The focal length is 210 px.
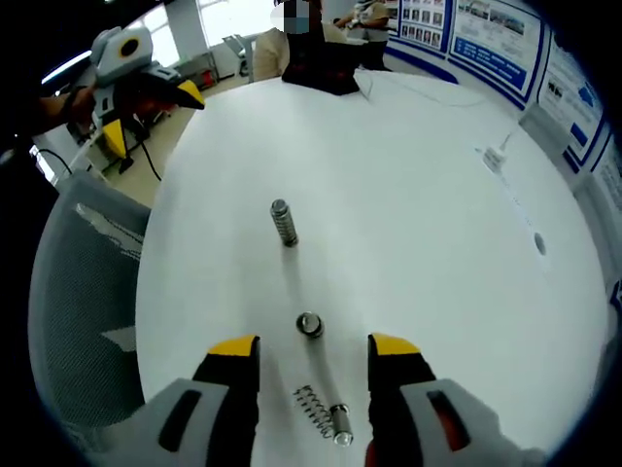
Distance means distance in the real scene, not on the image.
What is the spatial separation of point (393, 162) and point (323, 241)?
0.511 ft

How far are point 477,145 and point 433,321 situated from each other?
374 mm

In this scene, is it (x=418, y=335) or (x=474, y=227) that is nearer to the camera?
(x=418, y=335)

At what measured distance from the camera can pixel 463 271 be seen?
6.88 inches

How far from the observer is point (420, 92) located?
1.325ft

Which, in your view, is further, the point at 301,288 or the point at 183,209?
the point at 183,209

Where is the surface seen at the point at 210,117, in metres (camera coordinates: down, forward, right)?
(-0.296, 0.376, -0.248)

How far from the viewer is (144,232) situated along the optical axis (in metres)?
0.244

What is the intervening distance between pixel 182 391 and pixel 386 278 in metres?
0.176

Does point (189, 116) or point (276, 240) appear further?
point (189, 116)

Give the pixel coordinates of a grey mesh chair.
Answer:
(79, 293)

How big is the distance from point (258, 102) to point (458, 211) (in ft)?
1.494

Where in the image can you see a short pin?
[340,424]

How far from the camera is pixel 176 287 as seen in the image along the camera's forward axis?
185 millimetres

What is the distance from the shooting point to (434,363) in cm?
13.7

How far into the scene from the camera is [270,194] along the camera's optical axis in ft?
0.774

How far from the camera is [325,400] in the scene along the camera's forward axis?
0.131 m

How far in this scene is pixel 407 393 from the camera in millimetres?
53

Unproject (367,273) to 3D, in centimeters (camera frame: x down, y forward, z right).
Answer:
(3.0, 18.3, 4.9)
